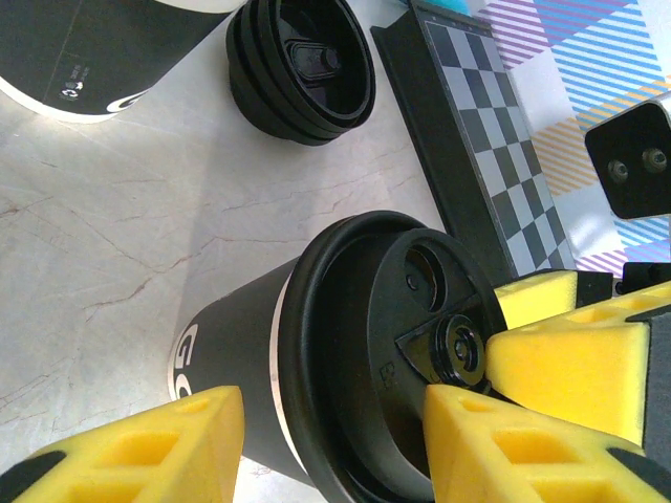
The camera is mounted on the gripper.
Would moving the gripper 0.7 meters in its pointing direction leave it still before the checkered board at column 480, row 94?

no

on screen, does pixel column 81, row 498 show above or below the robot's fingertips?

below

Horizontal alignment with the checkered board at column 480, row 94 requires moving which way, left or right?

right

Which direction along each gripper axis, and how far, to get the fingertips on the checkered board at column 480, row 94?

right 0.144 meters; up 0.037 meters; forward 0.349 meters

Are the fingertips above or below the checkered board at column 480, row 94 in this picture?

below

